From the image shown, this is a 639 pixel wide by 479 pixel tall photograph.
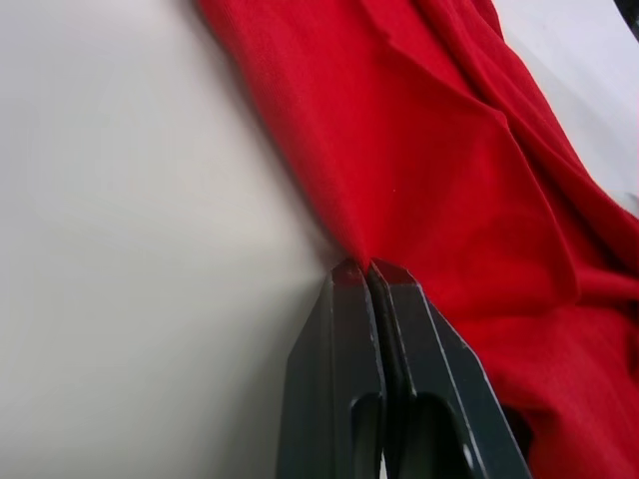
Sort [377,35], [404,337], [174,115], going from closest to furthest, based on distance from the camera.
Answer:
[404,337], [174,115], [377,35]

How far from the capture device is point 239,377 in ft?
0.258

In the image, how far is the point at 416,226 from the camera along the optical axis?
105 mm

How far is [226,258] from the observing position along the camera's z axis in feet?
0.288

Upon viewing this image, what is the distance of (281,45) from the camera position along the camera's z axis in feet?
0.336

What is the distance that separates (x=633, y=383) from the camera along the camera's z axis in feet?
0.383

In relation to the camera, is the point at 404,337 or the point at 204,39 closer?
the point at 404,337

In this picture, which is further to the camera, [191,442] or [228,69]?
[228,69]

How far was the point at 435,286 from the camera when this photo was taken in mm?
100

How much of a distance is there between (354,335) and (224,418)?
1.26 inches

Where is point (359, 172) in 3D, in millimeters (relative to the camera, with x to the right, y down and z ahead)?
(11, -18, 105)

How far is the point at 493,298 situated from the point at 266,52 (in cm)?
8.9

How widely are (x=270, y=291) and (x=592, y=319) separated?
108mm

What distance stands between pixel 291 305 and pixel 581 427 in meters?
0.071

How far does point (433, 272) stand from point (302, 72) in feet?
0.207

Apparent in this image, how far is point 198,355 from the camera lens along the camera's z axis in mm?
77

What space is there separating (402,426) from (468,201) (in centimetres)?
7.3

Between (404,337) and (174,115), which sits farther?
(174,115)

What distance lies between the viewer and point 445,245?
0.346 ft

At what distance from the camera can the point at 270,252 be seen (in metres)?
0.094

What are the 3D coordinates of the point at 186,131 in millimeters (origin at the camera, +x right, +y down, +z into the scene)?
(-32, -26, 95)

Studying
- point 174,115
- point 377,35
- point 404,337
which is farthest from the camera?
point 377,35

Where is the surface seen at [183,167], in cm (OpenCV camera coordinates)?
(-3.2, -1.7, 9.1)
